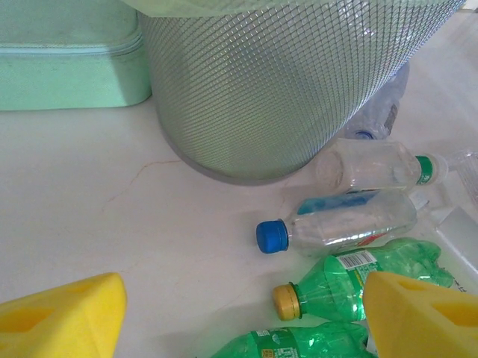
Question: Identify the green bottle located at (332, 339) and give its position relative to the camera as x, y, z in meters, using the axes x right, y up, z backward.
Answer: 0.072, -0.125, -0.225

